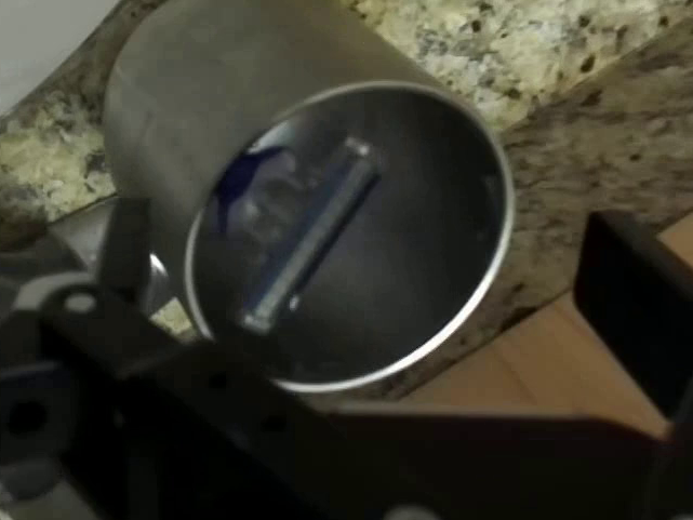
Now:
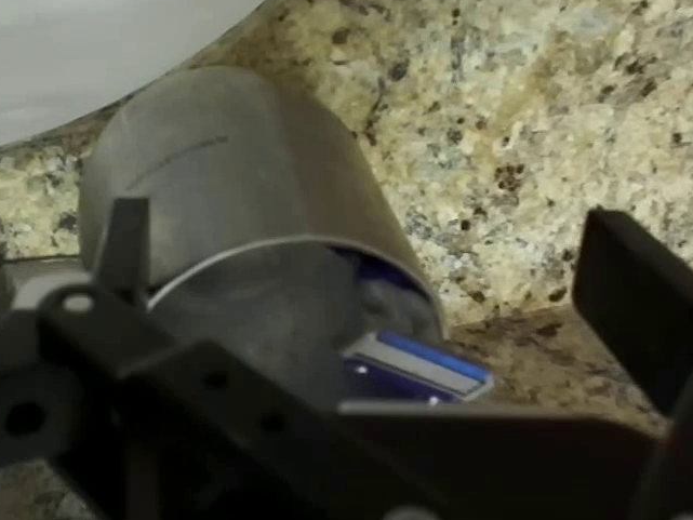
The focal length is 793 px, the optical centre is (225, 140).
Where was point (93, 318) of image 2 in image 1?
on the gripper
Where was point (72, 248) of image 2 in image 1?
[108, 188]
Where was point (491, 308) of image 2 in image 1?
[530, 101]
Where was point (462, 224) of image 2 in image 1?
[472, 26]
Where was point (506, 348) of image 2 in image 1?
[558, 130]
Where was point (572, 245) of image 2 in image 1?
[585, 9]
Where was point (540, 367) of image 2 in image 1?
[598, 134]
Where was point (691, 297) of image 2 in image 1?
on the gripper
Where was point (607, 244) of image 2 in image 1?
on the gripper
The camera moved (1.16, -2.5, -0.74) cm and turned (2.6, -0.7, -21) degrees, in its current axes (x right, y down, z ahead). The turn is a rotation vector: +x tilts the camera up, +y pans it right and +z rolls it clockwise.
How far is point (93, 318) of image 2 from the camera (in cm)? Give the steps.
Match in image 1: it moves with the camera, so can't triangulate
Depth ≈ 11.1 cm
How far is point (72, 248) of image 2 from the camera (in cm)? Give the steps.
Match in image 1: (108, 188)
Lens distortion: small
Without the rotation = (108, 188) rotated by (-2.6, 0.7, 21) degrees = (101, 180)
Disparity in y = 180 − 248 = -68 px
Pixels from centre = 180 − 140 = 40 px
Depth = (focal length × move down − pixels from centre × move ahead) / disparity = (793 × (-2.5) − 40 × (-0.74)) / (-68) = (-1982.5 − (-29.6)) / (-68) = -1952.9 / (-68) = 28.7 cm
